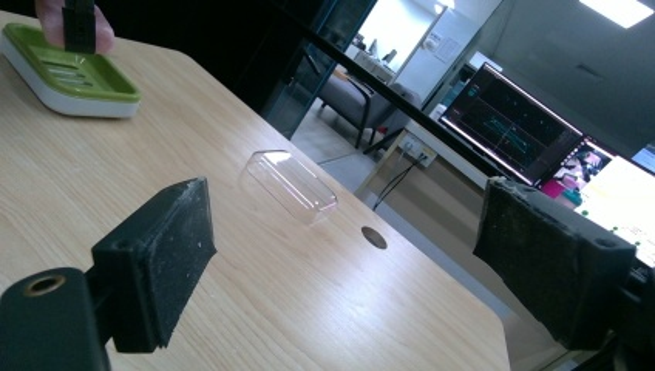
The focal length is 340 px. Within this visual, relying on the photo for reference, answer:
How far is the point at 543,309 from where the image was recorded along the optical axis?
7.7 centimetres

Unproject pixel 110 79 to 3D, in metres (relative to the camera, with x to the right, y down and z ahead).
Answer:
(-0.261, -0.127, 0.402)

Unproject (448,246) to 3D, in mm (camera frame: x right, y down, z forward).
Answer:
(616, 310, 1694)

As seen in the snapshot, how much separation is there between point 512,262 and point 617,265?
0.91 inches

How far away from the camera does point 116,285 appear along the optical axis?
0.06 meters

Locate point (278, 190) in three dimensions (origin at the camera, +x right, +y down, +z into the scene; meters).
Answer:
(-0.063, 0.008, 0.441)

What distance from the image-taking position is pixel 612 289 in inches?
2.60

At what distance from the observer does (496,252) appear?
0.298 ft

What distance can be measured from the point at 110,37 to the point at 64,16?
0.04 meters

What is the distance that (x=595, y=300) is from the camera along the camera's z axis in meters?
0.07

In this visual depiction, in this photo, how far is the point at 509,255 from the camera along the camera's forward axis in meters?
0.09

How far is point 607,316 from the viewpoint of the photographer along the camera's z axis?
0.222 ft

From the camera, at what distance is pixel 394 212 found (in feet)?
5.76

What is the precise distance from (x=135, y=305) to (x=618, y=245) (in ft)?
0.30

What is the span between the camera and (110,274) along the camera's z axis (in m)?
0.06
